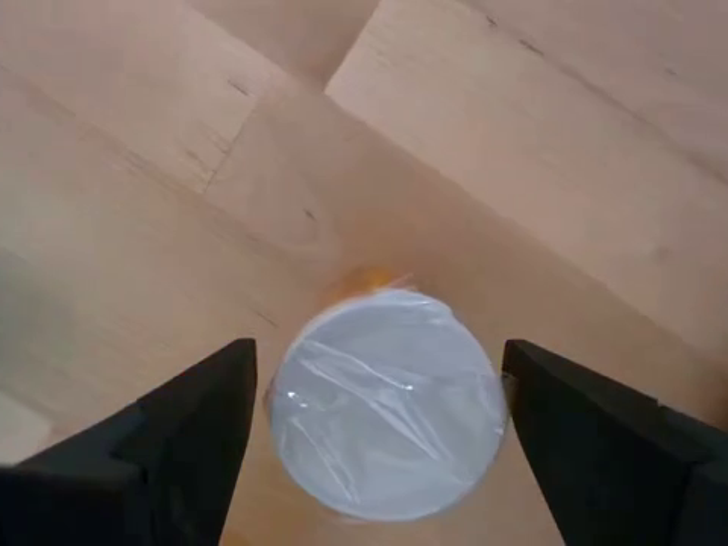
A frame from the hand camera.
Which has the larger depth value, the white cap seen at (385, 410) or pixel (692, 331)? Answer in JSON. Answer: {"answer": "pixel (692, 331)"}
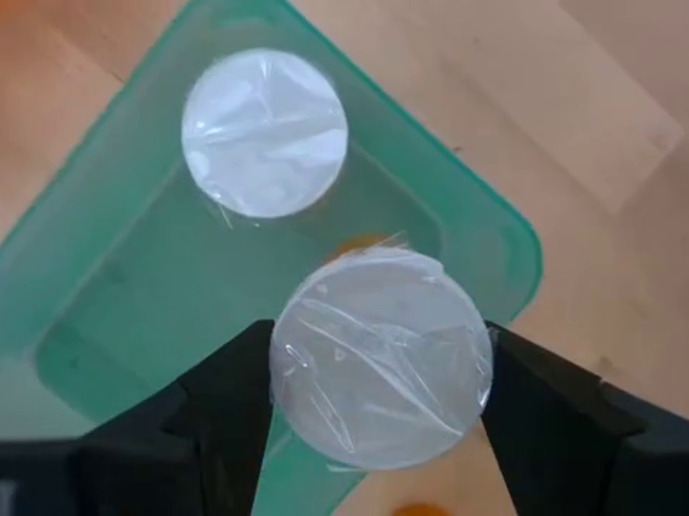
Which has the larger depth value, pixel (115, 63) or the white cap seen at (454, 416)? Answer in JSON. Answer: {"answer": "pixel (115, 63)"}
